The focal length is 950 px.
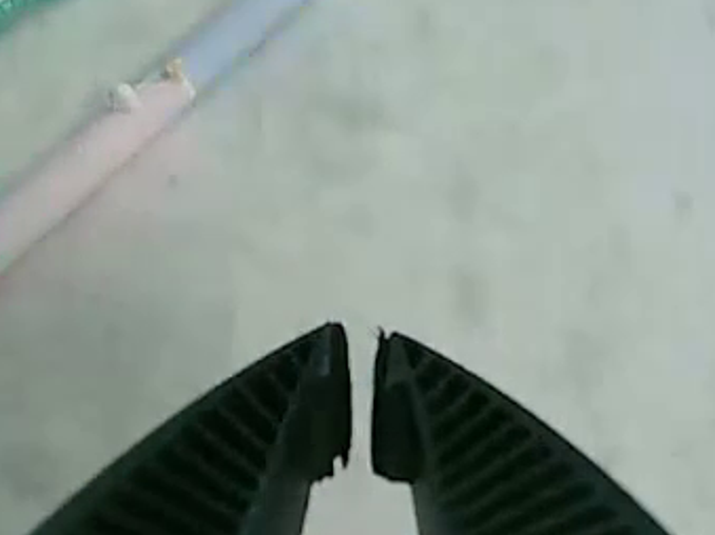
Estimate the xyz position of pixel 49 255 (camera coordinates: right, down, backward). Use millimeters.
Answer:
(-75, -3, -238)

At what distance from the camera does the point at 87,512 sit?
0.323 ft

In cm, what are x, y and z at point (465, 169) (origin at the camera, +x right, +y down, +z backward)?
(2.9, -2.6, -25.2)

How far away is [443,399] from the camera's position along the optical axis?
0.405 feet

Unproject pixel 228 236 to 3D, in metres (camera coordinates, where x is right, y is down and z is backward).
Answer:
(-0.032, -0.008, -0.242)

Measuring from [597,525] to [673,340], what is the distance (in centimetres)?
14.8

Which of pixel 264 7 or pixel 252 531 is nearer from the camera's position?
pixel 252 531

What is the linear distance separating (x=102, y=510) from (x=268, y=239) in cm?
14.8

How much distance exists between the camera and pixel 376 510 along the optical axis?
0.219m

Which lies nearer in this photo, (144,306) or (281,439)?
(281,439)

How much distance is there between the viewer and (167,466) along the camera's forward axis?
106 millimetres

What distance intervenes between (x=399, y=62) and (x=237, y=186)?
2.30 inches

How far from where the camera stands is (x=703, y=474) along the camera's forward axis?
0.739ft

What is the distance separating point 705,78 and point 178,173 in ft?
0.488

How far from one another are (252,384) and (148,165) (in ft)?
0.449

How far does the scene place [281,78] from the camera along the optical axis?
0.259 metres

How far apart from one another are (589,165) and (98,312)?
5.19 inches

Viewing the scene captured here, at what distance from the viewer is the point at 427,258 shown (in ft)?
0.796

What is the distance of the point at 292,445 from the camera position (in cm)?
11.3

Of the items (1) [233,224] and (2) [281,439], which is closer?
(2) [281,439]

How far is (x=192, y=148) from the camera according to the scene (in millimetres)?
250
